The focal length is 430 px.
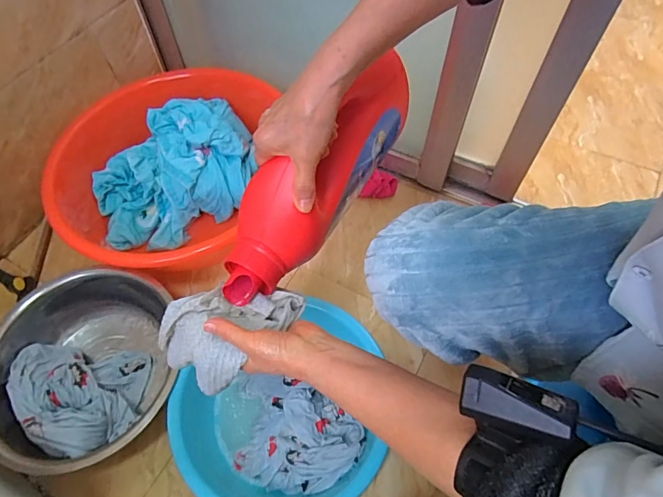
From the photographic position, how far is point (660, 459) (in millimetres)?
249

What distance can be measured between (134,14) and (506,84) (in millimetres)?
846

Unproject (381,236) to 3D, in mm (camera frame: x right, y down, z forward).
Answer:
(44, -11, 378)

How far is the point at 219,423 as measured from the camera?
2.405 feet

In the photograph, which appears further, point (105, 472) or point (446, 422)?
point (105, 472)

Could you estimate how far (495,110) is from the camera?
2.664 ft

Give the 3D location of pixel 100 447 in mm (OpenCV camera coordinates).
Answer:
(-364, 314, 658)

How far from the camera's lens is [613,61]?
1.267m

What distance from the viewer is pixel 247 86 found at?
1.066 meters

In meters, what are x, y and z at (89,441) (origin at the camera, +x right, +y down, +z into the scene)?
(-0.380, 0.302, 0.653)

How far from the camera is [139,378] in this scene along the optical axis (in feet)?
2.538

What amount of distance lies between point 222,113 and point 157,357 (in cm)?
55.3

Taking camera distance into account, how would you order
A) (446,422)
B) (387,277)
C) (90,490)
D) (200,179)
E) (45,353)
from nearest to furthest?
(446,422), (387,277), (90,490), (45,353), (200,179)

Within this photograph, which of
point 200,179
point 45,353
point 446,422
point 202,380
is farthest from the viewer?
point 200,179

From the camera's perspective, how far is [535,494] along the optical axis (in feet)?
0.852

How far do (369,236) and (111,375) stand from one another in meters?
0.580

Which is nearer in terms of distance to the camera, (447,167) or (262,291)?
(262,291)

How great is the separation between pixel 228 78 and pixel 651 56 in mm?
1202

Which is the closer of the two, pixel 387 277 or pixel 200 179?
pixel 387 277

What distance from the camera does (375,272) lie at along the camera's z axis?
0.378 meters

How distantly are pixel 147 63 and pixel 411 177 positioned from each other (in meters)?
0.730

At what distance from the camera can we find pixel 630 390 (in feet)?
1.162

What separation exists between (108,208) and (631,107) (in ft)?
4.374
